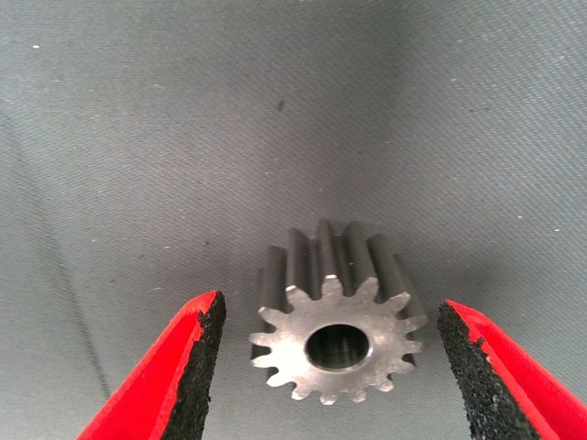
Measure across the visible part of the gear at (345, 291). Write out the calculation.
Actual span: about 4.5 cm
Edge pixels: (324, 403), (358, 226)
Span in pixels = sqrt((358 - 324)^2 + (403 - 226)^2) = 180 px
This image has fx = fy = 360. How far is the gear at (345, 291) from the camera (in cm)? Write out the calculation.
Distance = focal length * actual span / span in pixels = 360 * 4.5 / 180 = 9.0 cm
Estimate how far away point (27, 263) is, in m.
0.097
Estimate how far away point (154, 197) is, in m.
0.088
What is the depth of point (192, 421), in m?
0.069
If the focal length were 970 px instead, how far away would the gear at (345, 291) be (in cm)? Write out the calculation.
Distance = focal length * actual span / span in pixels = 970 * 4.5 / 180 = 24.2 cm
